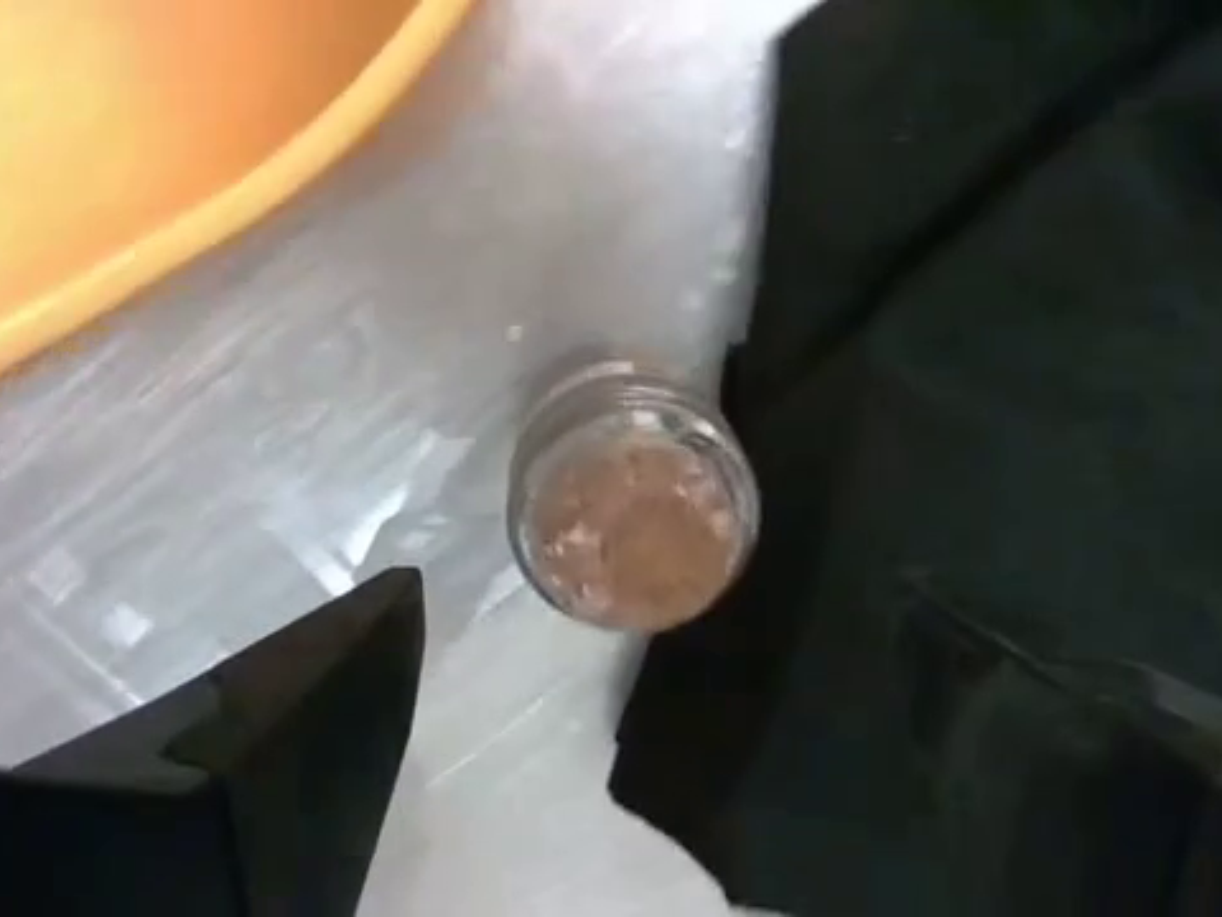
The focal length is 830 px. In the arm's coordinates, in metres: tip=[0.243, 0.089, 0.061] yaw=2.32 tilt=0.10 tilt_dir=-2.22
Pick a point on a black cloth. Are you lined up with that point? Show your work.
Black cloth: at (1095, 385)
Where the gripper would land: (657, 562)
Error right in the picture ≈ 0.075 m
Error up in the picture ≈ 0.023 m
Picture right, in the arm's axes = (cos(yaw), sin(yaw)) = (cos(2.32), sin(2.32)) = (-0.681, 0.732)
Picture up, in the arm's axes = (-sin(yaw), cos(yaw)) = (-0.732, -0.681)
Move = error right × picture right + error up × picture up = 0.075 × (-0.681, 0.732) + 0.023 × (-0.732, -0.681) = (-0.068, 0.039) m
Target = tip + move = (0.243, 0.089) + (-0.068, 0.039) = (0.175, 0.128) m
Length of the move = √((-0.068)² + 0.039²) = 0.078 m
Lined up (within 0.02 m)? 0.078 ≥ 0.02, so no
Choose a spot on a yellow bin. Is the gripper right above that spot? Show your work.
Yellow bin: at (24, 182)
Where the gripper would land: (657, 562)
Error right in the picture ≈ -0.125 m
Error up in the picture ≈ 0.061 m
Picture right, in the arm's axes = (cos(yaw), sin(yaw)) = (cos(2.32), sin(2.32)) = (-0.681, 0.732)
Picture up, in the arm's axes = (-sin(yaw), cos(yaw)) = (-0.732, -0.681)
Move = error right × picture right + error up × picture up = -0.125 × (-0.681, 0.732) + 0.061 × (-0.732, -0.681) = (0.040, -0.133) m
Target = tip + move = (0.243, 0.089) + (0.040, -0.133) = (0.283, -0.044) m
Length of the move = √(0.040² + (-0.133)²) = 0.139 m
Lined up (within 0.02 m)? 0.139 ≥ 0.02, so no
